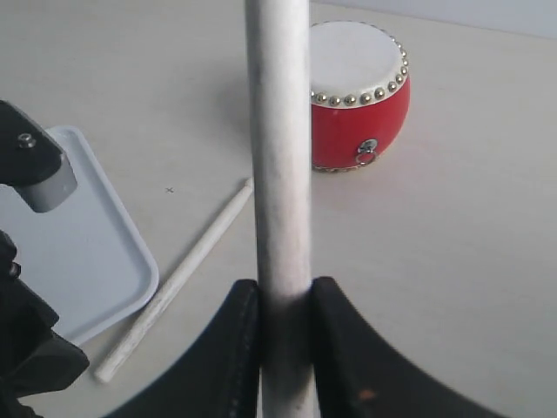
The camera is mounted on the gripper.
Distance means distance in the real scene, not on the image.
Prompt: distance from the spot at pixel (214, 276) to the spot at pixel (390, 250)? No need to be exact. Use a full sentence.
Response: A string stretched from the spot at pixel (214, 276) to the spot at pixel (390, 250) would measure 16 cm.

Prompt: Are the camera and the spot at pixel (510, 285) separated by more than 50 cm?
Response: No

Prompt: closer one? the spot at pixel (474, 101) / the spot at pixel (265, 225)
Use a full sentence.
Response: In this photo, of the spot at pixel (474, 101) and the spot at pixel (265, 225), the one closer to the camera is the spot at pixel (265, 225).

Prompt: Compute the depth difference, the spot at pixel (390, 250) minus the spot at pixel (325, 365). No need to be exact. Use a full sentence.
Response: Relative to the camera, the spot at pixel (390, 250) is deeper than the spot at pixel (325, 365) by 30 cm.

